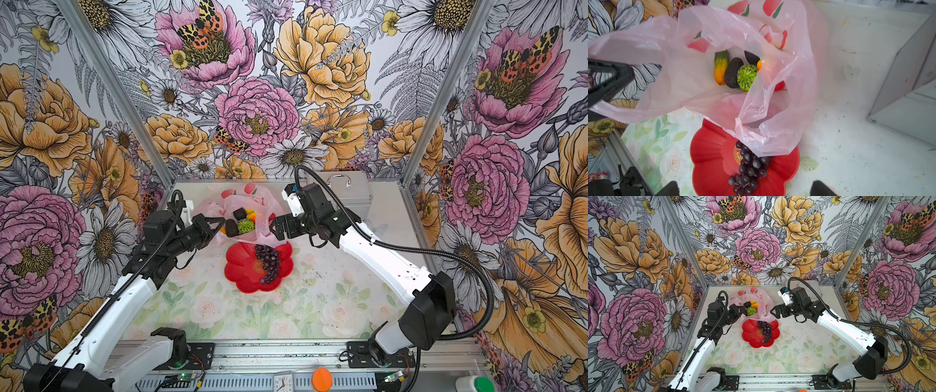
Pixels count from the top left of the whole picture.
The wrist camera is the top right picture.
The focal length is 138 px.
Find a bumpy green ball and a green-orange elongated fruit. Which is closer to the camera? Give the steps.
Bumpy green ball: pixel (746, 77), depth ≈ 34.1 cm
Green-orange elongated fruit: pixel (721, 68), depth ≈ 39.8 cm
Comparison: 34.1 < 39.8
Closer: bumpy green ball
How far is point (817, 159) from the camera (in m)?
0.29
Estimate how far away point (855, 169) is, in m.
0.26
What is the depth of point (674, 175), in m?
0.40
